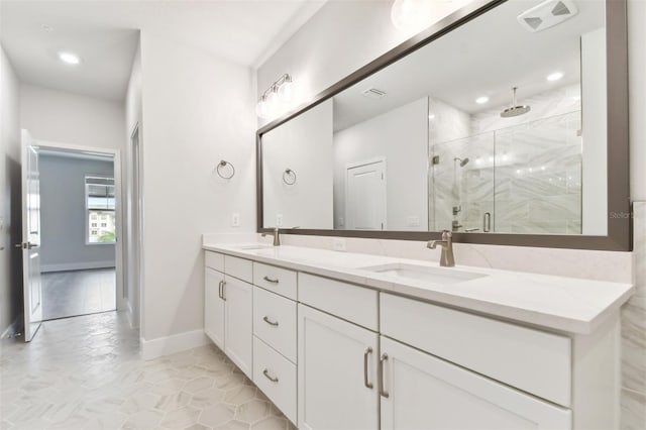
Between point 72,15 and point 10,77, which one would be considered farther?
point 10,77

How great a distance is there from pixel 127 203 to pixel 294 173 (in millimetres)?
2272

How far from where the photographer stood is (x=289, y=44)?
8.16ft

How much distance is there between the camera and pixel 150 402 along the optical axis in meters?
1.75

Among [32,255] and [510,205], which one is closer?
[510,205]

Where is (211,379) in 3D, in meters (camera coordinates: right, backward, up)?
(-0.75, -2.01, -1.11)

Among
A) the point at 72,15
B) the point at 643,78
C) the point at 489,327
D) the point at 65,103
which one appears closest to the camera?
the point at 489,327

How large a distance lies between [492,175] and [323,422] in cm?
121

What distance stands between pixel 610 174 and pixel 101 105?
189 inches

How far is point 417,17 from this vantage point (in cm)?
143

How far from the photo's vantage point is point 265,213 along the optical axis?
283cm

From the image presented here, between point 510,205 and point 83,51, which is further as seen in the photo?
point 83,51

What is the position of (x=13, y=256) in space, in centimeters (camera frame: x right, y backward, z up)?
(-326, -314, -44)

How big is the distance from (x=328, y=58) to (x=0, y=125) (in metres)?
2.95

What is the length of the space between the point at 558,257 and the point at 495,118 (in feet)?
1.92

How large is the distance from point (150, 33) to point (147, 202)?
4.49 ft

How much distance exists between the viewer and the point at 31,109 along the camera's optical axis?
11.0ft

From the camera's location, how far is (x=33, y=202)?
2986 millimetres

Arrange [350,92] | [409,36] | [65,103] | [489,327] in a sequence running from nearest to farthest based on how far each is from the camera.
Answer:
[489,327] < [409,36] < [350,92] < [65,103]

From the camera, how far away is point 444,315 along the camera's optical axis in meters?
0.81

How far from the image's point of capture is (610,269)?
91 cm

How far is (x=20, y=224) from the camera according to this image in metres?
3.32

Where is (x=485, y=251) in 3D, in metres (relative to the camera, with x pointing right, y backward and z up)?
(0.67, -1.23, -0.15)
